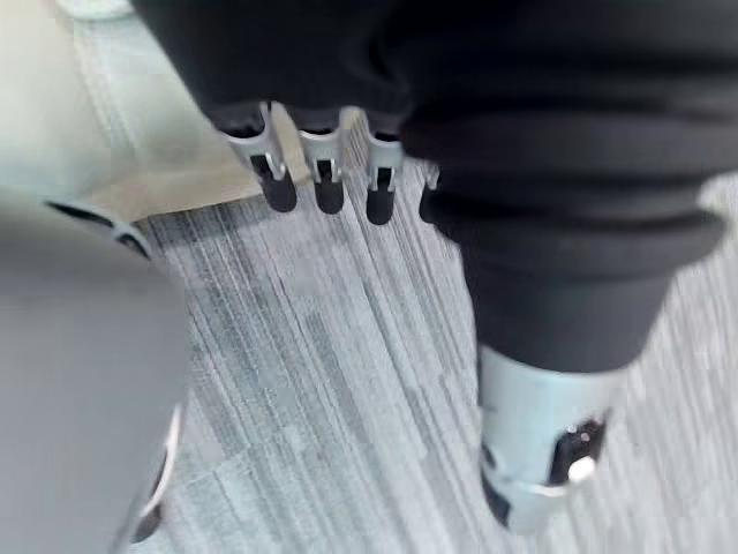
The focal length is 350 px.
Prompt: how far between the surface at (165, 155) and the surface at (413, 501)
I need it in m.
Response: ~0.639 m

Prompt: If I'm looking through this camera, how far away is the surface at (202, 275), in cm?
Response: Looks like 53.7 cm.

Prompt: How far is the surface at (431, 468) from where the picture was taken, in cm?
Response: About 64.0 cm from the camera.

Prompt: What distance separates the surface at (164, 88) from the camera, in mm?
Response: Looks like 240 mm.

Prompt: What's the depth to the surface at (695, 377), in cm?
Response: About 91.2 cm from the camera.

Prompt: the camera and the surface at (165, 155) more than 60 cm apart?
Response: No.

